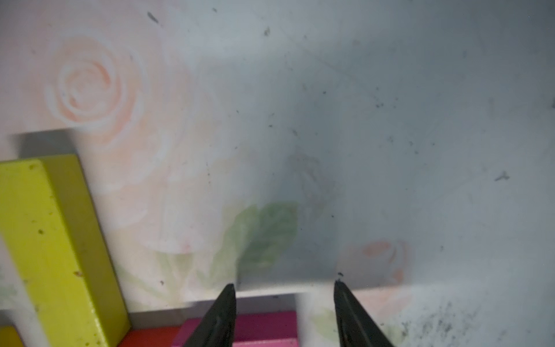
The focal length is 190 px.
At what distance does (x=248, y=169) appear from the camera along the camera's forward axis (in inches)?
3.44

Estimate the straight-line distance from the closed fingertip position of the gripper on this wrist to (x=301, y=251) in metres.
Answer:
0.020

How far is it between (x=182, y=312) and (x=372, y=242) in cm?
10.5

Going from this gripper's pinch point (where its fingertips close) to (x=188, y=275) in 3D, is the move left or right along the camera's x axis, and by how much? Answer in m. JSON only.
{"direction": "left", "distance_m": 0.047}

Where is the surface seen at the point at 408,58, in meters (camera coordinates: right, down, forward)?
(0.051, -0.044, 0.076)

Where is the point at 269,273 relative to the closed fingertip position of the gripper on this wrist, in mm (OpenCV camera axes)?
(-5, -5, 4)

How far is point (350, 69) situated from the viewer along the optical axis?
0.078 m

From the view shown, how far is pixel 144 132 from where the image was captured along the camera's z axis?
8.5 cm

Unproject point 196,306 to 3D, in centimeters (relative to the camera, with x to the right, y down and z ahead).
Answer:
(-4.3, 6.4, 10.4)

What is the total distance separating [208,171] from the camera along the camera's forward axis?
8.8 cm

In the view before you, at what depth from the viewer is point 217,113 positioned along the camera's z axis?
3.24 inches

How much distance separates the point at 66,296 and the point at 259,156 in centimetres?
10.6

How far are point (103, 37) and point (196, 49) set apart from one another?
0.121ft

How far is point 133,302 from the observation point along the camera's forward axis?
10.4 centimetres

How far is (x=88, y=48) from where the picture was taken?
0.078 metres

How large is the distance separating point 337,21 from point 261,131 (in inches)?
1.91

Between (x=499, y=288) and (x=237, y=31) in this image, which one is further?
(x=499, y=288)

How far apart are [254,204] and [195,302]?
2.41 inches

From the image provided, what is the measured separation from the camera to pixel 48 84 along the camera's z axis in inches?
3.20

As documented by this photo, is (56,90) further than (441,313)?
No

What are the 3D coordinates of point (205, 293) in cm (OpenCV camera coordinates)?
(-3.8, 5.7, 10.2)

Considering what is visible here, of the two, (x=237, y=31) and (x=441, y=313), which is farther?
(x=441, y=313)

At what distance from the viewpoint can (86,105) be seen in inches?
3.25

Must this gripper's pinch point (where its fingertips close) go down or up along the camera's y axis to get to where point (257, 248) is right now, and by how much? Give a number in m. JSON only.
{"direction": "up", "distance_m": 0.018}

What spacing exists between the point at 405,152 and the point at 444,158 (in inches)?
0.69
